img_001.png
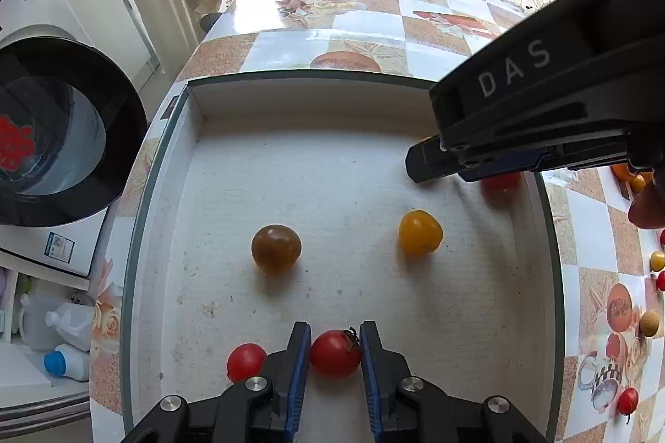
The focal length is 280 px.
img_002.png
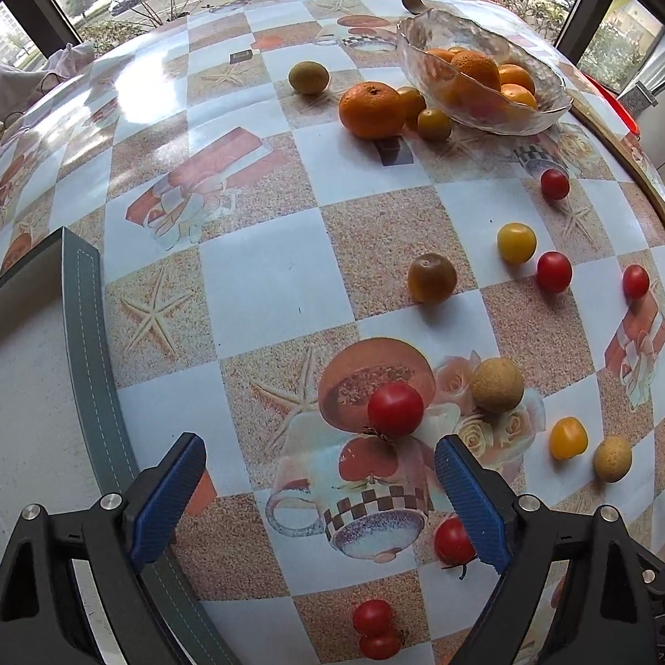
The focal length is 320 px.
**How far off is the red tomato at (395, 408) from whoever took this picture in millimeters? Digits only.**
119

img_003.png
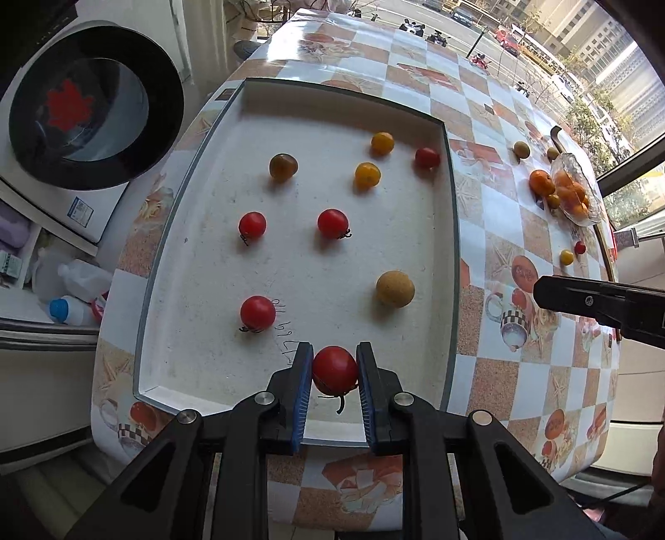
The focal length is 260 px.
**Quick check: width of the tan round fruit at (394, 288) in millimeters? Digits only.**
28

